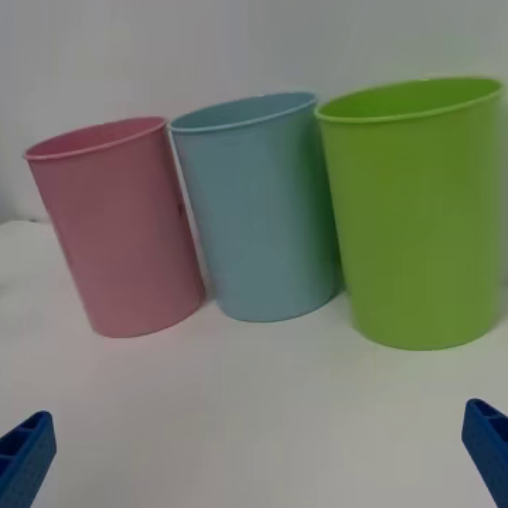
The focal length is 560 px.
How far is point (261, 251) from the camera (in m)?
0.57
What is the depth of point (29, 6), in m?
0.81
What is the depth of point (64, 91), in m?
0.85
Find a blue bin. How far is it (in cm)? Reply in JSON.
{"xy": [262, 205], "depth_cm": 54.0}
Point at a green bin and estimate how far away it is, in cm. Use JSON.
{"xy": [418, 211], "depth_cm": 44.3}
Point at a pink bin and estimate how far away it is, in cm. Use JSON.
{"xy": [120, 225], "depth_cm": 59.6}
